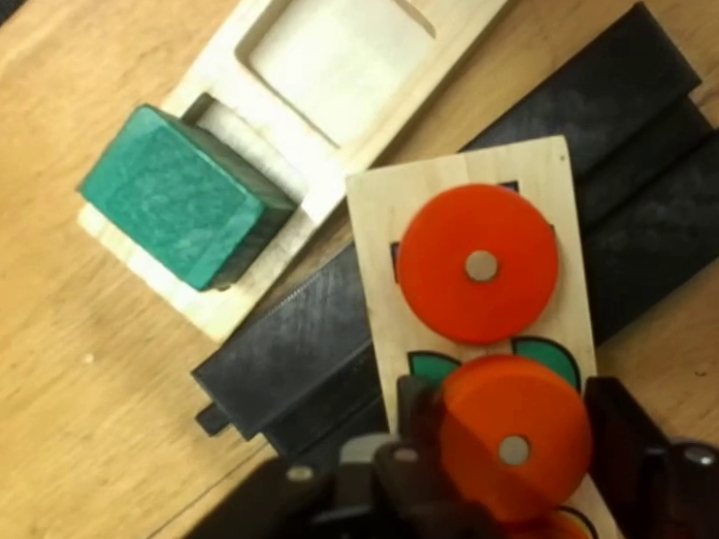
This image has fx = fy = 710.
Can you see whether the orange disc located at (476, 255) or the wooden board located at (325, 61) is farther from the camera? The wooden board.
